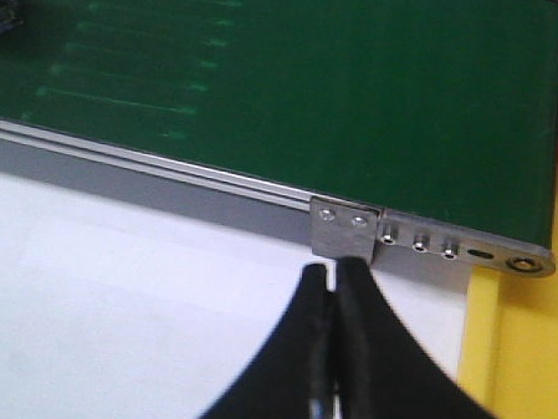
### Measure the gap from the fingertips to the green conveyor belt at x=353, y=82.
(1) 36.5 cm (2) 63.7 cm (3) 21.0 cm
(3)

